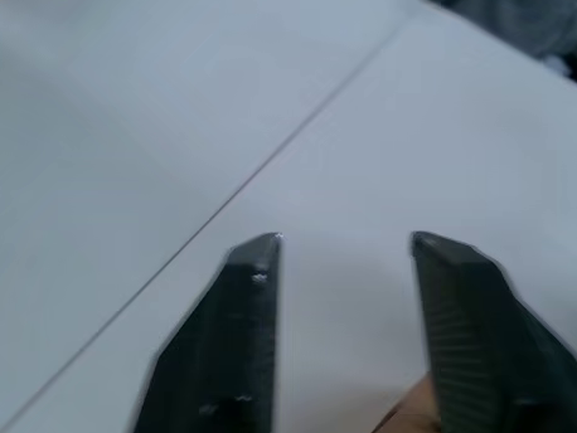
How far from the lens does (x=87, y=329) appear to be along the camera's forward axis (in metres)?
0.252

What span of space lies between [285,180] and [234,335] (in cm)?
27.6

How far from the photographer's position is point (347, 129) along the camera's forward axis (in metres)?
0.388

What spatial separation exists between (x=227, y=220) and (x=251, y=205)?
0.065ft

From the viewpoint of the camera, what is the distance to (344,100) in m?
0.407

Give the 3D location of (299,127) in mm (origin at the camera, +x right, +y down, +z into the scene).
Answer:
(8, -67, 374)

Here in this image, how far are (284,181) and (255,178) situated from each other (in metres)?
0.020

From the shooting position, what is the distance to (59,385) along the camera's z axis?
0.232 meters

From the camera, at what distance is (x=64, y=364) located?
23.9 centimetres

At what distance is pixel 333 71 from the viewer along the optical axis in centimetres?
42.6

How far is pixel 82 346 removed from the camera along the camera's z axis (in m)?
0.247

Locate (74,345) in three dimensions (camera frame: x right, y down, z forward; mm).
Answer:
(-105, 63, 246)

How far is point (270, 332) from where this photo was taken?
7.4 cm

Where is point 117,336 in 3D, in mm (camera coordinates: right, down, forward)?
(-86, 60, 253)

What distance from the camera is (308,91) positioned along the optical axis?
1.316ft

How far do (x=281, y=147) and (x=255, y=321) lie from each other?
11.69 inches
